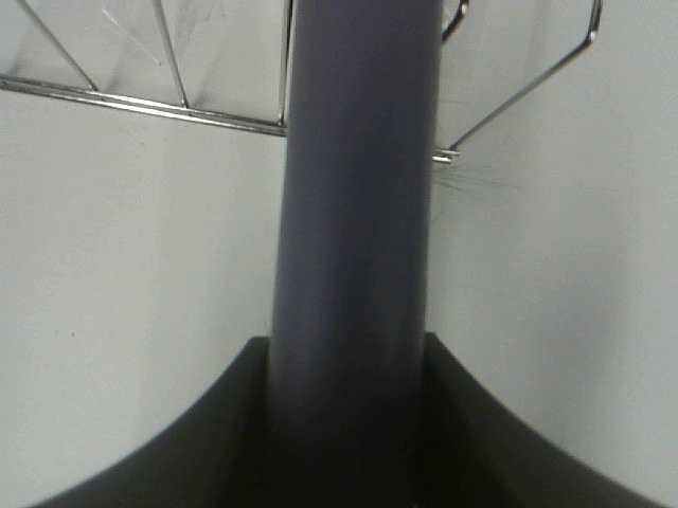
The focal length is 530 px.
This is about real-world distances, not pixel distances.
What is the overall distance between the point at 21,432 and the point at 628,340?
265mm

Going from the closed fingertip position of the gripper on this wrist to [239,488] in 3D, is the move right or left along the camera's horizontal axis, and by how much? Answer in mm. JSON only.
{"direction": "left", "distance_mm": 19}

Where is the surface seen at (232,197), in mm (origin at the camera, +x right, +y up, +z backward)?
(-46, 16, -228)

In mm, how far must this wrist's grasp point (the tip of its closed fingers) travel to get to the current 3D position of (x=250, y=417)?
26

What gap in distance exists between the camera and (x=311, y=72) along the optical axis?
0.343 ft

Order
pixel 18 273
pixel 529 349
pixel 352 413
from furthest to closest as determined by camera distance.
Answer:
pixel 529 349
pixel 18 273
pixel 352 413

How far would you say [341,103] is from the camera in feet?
0.33

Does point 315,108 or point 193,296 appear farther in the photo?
point 193,296

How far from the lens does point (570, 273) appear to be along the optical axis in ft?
0.81

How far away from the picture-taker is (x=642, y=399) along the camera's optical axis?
0.816 ft

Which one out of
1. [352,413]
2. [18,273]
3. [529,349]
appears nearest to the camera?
[352,413]

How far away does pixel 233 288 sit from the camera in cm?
22.7

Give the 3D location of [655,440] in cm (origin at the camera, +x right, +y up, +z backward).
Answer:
(14.7, -9.6, -24.9)

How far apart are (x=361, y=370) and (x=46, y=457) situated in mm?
182

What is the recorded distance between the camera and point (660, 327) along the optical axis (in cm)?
25.1

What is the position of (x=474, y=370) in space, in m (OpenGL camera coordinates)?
(0.025, -0.025, -0.099)

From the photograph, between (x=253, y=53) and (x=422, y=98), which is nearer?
(x=422, y=98)

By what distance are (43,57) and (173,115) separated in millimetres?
56

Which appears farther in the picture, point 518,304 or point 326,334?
point 518,304

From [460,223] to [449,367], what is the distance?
0.15 m

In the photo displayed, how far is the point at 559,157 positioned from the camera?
24.8 cm

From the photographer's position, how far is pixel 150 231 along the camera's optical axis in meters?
0.22

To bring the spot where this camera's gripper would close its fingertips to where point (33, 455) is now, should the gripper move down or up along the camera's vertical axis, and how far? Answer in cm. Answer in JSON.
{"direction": "down", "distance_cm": 5.7}

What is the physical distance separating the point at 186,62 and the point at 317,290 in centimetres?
16.6

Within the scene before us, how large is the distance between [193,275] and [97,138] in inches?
2.73

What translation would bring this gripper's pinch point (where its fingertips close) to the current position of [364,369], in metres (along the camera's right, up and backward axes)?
(0.004, 0.007, 0.024)

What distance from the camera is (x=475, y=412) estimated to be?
0.09 m
